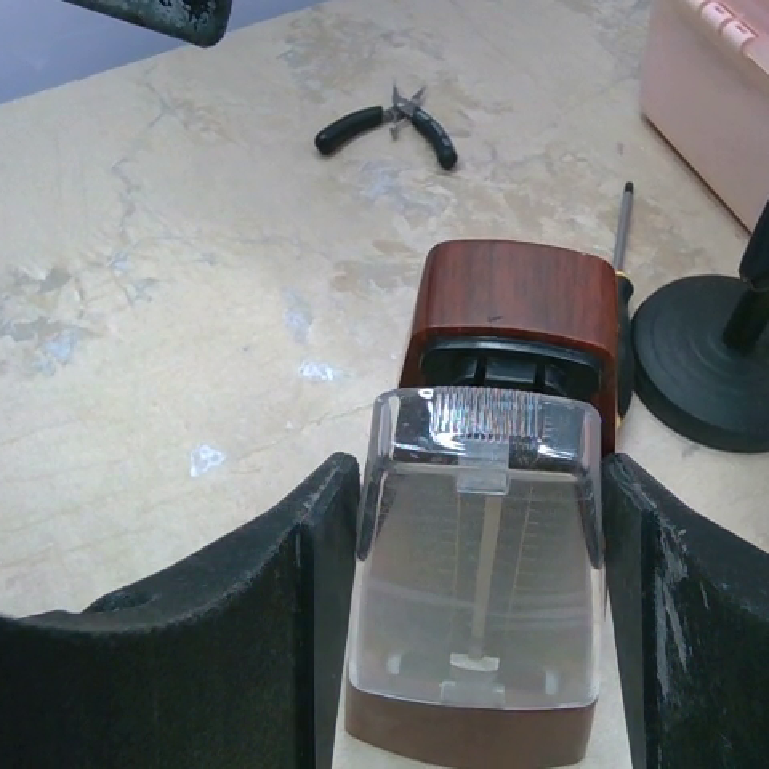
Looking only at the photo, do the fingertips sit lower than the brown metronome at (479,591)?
no

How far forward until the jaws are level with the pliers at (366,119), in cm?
35.6 cm

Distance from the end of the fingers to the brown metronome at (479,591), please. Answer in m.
0.035 m

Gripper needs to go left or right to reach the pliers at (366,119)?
left

